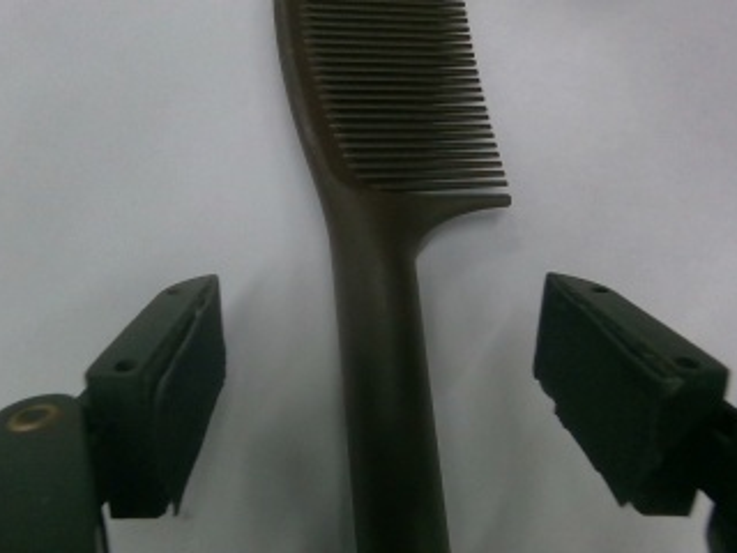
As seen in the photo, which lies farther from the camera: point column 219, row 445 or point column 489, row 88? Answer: point column 489, row 88
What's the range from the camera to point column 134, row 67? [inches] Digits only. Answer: 4.9
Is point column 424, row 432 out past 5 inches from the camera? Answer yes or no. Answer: No
